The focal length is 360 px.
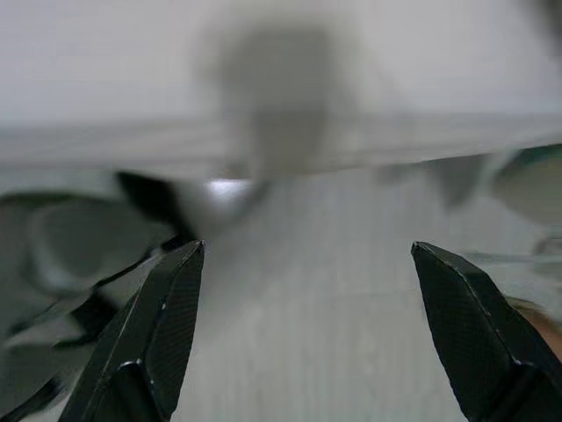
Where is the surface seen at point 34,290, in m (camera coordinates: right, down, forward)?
(-0.192, 0.067, 0.276)

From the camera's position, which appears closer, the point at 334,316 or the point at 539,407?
the point at 539,407

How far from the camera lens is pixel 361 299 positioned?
0.634m

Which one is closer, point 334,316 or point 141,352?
point 141,352

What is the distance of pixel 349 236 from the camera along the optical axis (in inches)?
23.91

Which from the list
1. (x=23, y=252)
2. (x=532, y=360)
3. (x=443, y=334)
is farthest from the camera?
(x=23, y=252)

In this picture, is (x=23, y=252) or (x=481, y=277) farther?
(x=23, y=252)

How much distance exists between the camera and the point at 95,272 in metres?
0.286

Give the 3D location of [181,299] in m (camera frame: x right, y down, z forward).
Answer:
(-0.024, 0.023, 0.085)

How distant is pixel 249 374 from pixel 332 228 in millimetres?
311

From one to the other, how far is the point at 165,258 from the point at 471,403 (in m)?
0.081

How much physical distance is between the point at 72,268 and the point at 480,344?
0.983 feet

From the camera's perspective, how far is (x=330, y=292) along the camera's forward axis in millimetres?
632

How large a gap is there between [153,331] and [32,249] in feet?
0.852

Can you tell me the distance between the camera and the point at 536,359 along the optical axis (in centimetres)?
6.4

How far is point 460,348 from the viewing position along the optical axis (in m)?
0.082

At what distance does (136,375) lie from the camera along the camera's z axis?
0.213 feet

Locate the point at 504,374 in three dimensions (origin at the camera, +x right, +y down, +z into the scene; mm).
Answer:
(42, 32, 67)

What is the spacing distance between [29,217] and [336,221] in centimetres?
44.0

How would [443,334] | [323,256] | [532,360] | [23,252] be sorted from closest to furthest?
[532,360] → [443,334] → [23,252] → [323,256]

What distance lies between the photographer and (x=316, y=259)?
62.0 centimetres

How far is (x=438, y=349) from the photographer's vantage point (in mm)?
96
